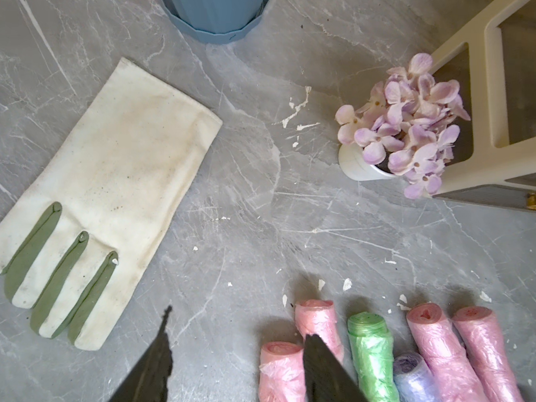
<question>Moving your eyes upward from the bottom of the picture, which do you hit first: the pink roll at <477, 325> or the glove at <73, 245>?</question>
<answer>The pink roll.</answer>
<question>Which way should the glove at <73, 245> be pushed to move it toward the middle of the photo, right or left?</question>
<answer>Right.</answer>
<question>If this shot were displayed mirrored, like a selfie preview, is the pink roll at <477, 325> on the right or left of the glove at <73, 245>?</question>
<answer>Left.</answer>
